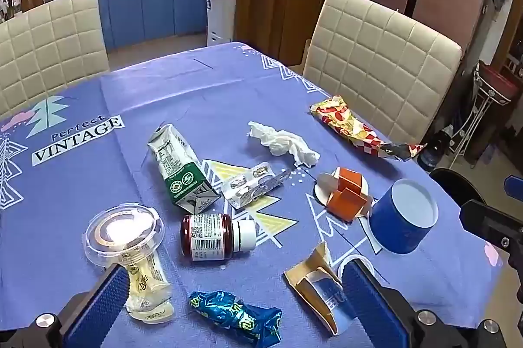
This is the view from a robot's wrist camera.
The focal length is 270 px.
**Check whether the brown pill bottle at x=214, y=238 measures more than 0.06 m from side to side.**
No

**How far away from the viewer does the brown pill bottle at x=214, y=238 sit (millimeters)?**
The brown pill bottle at x=214, y=238 sits about 233 mm away.

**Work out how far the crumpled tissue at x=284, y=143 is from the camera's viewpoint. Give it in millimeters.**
Roughly 338 mm.

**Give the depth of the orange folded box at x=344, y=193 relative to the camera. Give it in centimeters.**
28.6 cm, roughly.

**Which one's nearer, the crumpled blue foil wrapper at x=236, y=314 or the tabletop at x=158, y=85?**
The crumpled blue foil wrapper sits closer.

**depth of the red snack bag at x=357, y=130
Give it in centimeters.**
About 39.1 cm from the camera.

